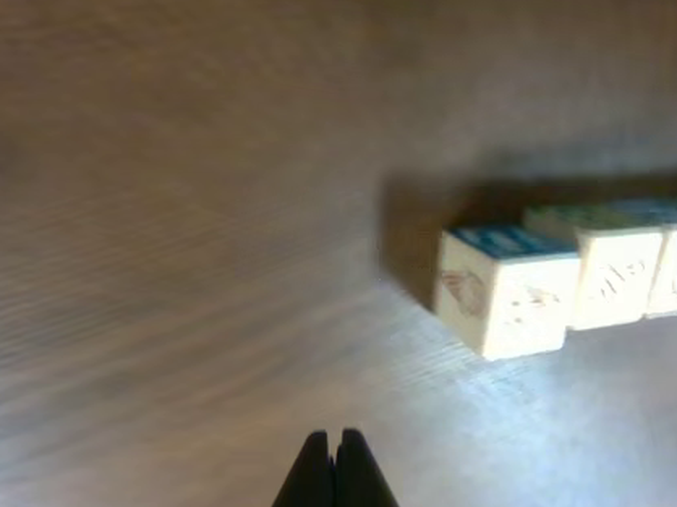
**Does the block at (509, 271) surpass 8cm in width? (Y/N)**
N

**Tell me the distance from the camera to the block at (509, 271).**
14.7cm

